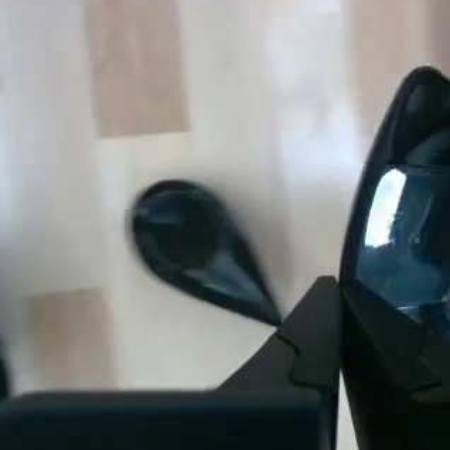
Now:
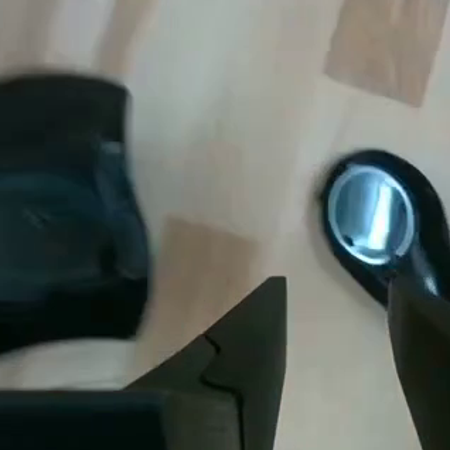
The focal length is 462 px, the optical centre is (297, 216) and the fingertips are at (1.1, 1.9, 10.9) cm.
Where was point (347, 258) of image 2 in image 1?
[171, 274]
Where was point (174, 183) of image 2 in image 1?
[16, 269]
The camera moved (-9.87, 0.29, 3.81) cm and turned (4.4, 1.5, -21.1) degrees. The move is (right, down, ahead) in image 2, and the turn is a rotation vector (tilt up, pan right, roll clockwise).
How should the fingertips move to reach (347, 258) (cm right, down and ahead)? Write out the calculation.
In image 1: (171, 274)
Lens distortion: small
Without the rotation = (171, 274) rotated by (-4.4, -1.5, 21.1) degrees = (138, 258)
Shift in x = 138 - 347 = -209 px
Pixels from centre = 138 - 297 = -159 px
Depth = (focal length * move right - pixels from centre * move ahead) / shift = (462 * (-9.87) - (-159) * 3.81) / (-209) = (-4559.94 - (-605.79)) / (-209) = -3954.15 / (-209) = 18.9 cm
Right of the camera = (x - centre x) * depth / focal length = (347 - 297) * 18.9 / 462 = 2.0 cm
Down from the camera = (y - centre y) * depth / focal length = (258 - 216) * 18.9 / 462 = 1.7 cm
From the fingertips = (right, down, depth) - fingertips = (2.0, 1.7, 18.9) - (1.1, 1.9, 10.9) = (0.9, -0.2, 8.0) cm
Between the fingers? no
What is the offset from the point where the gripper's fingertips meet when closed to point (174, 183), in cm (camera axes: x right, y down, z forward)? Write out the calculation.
In image 1: (16, 269)
Lens distortion: small
Without the rotation = (16, 269) rotated by (-4.4, -1.5, 21.1) degrees = (-8, 196)
Shift in x = -8 - 174 = -182 px
Pixels from centre = -8 - 297 = -305 px
Depth = (focal length * move right - pixels from centre * move ahead) / shift = (462 * (-9.87) - (-305) * 3.81) / (-182) = (-4559.94 - (-1162.05)) / (-182) = -3397.89 / (-182) = 18.7 cm
Right of the camera = (x - centre x) * depth / focal length = (174 - 297) * 18.7 / 462 = -5.0 cm
Down from the camera = (y - centre y) * depth / focal length = (183 - 216) * 18.7 / 462 = -1.3 cm
From the fingertips = (right, down, depth) - fingertips = (-5.0, -1.3, 18.7) - (1.1, 1.9, 10.9) = (-6.1, -3.2, 7.8) cm
Between the fingers? no
